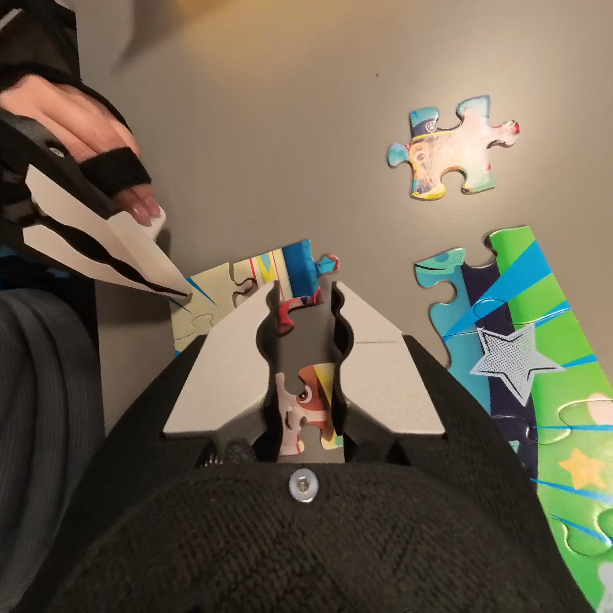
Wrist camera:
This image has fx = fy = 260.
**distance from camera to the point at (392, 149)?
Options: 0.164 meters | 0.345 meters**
0.164 meters

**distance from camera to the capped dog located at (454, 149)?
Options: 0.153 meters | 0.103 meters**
0.153 meters

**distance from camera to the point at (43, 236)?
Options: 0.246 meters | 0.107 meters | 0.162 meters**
0.162 meters

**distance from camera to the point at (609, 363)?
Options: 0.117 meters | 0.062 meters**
0.117 meters

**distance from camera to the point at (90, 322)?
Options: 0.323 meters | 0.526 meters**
0.323 meters

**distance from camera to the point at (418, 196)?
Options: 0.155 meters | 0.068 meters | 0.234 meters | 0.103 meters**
0.155 meters

